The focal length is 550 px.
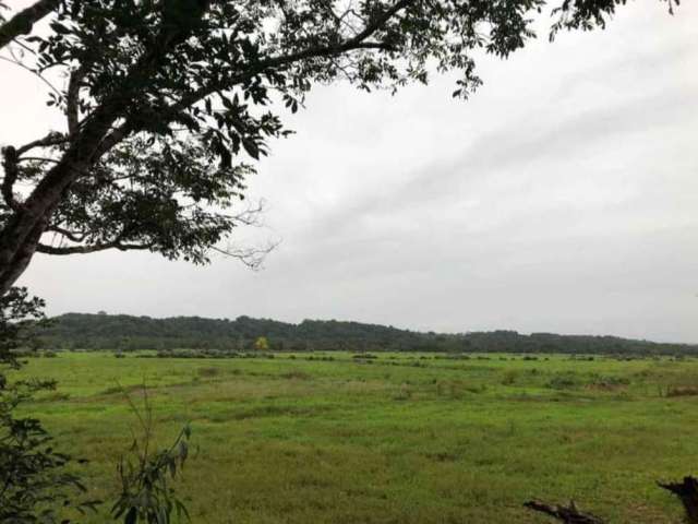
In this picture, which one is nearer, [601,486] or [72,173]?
[72,173]

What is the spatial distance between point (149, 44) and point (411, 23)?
5324mm

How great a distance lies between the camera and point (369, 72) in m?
8.23

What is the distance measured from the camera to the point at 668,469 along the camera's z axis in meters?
12.9

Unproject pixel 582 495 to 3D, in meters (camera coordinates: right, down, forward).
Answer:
(4.64, 4.61, 10.88)

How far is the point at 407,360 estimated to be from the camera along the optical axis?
74.9 m

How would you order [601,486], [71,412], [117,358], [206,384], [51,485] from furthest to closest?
1. [117,358]
2. [206,384]
3. [71,412]
4. [601,486]
5. [51,485]

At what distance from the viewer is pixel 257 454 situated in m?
14.3

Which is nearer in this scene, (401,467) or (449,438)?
(401,467)

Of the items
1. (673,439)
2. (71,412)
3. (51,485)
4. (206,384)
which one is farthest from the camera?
(206,384)

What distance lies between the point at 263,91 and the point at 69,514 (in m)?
9.39

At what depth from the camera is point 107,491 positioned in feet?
35.1

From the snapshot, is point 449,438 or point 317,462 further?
point 449,438

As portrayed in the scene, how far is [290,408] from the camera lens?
78.9ft

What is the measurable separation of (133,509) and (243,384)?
34908 mm

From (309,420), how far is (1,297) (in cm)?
1699

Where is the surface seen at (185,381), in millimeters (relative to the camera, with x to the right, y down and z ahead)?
(-11606, 8501, 39062)

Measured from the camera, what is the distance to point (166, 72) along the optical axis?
2.83 meters

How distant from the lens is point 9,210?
5988 millimetres

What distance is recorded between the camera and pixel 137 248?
9.71 metres

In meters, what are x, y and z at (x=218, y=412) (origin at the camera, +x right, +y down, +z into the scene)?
(-5.54, 6.37, 23.31)

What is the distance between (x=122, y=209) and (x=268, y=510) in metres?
5.68

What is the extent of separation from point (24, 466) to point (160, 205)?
5.64 meters
